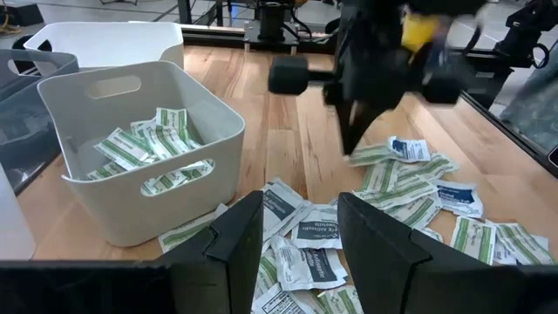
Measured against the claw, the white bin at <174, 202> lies left.
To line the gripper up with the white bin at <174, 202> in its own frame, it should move 97 mm left and 55 mm down.
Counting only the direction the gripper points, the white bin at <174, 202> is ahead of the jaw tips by 106 mm.
